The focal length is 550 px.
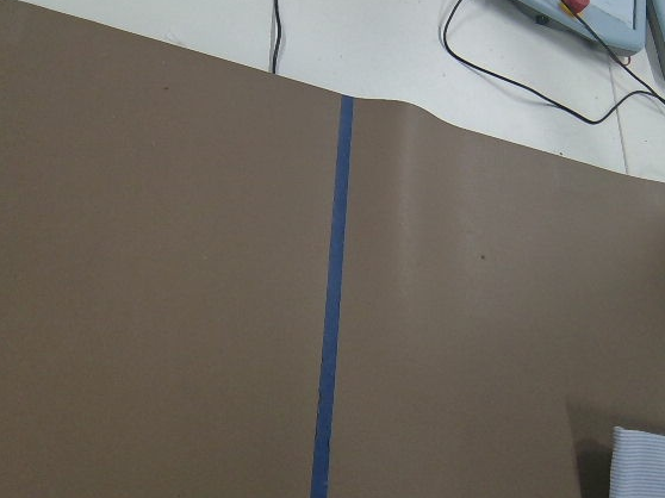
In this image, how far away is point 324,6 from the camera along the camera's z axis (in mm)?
609

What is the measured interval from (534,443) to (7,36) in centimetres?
44.8

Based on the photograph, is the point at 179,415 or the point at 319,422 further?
the point at 319,422

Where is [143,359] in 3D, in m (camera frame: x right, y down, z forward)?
(-0.109, 0.063, 0.321)

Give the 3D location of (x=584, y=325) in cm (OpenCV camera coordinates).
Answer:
(20.1, 6.1, 43.8)

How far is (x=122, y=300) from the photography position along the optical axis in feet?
1.08

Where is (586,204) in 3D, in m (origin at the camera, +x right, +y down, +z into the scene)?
(0.225, -0.040, 0.487)

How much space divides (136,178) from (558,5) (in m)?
0.60

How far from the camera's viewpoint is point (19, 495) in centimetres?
28.0

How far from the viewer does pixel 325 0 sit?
2.010 ft

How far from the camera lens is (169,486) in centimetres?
30.3

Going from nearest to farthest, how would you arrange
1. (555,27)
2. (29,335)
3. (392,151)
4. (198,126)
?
(29,335)
(198,126)
(392,151)
(555,27)

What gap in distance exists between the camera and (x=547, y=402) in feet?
1.32

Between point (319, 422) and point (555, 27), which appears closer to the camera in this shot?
point (319, 422)

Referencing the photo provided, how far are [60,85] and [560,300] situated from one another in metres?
0.40

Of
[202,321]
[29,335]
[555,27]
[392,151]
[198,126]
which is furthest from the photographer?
[555,27]

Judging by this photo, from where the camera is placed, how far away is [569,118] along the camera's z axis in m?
0.68

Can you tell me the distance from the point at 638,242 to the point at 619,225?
0.90 inches

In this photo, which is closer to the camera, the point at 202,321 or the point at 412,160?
the point at 202,321

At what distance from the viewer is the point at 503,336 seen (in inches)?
16.14

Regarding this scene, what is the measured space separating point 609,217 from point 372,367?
0.28 meters

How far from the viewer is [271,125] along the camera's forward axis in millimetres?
406

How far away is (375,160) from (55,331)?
24.8cm
